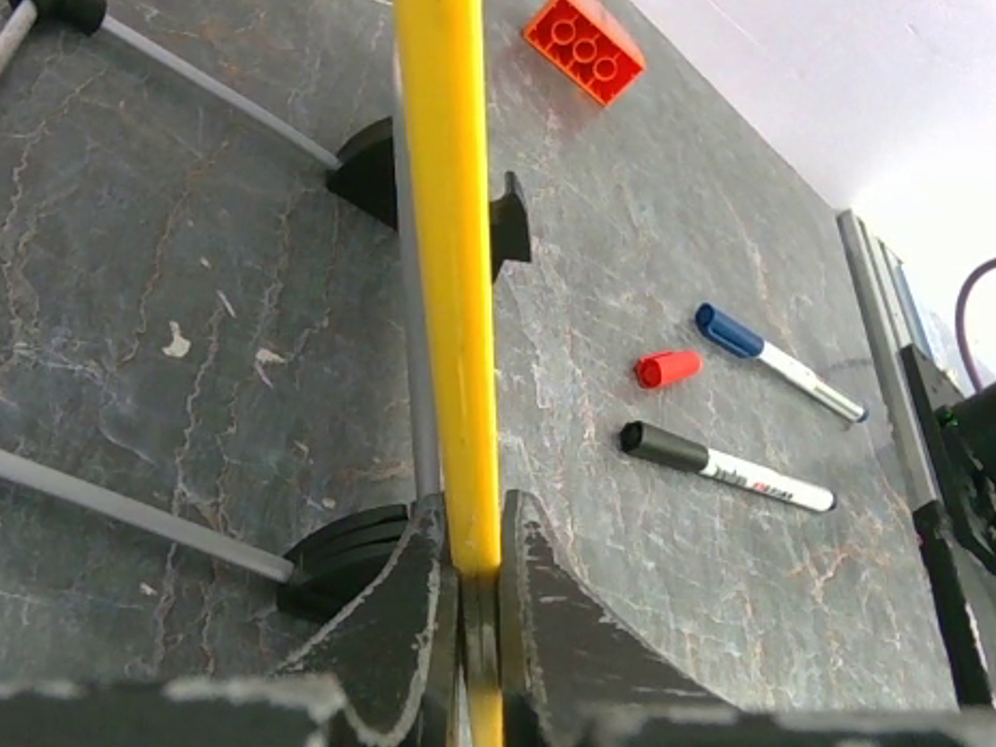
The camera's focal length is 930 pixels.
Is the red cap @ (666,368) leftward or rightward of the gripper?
right
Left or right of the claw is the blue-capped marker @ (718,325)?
right
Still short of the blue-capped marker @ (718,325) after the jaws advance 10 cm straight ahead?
yep
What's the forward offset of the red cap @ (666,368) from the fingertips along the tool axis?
approx. 16.4 cm
